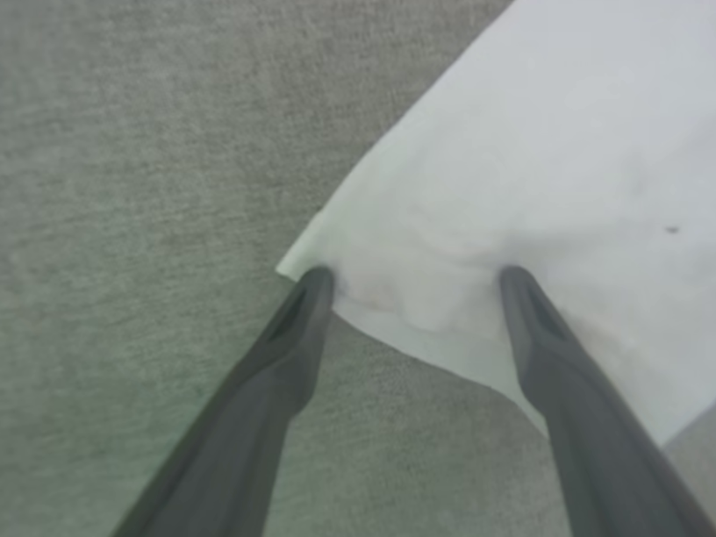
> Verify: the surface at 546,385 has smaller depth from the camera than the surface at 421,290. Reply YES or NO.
YES
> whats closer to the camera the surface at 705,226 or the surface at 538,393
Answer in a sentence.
That would be the surface at 538,393.
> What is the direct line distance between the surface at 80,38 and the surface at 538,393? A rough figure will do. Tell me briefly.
Looks like 11 cm.
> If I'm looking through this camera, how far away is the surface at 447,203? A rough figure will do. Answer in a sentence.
It's about 10 cm away.
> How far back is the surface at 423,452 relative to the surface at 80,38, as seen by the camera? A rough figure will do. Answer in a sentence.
That's about 2 cm.
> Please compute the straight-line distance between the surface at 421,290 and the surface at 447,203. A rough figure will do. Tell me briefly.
~2 cm
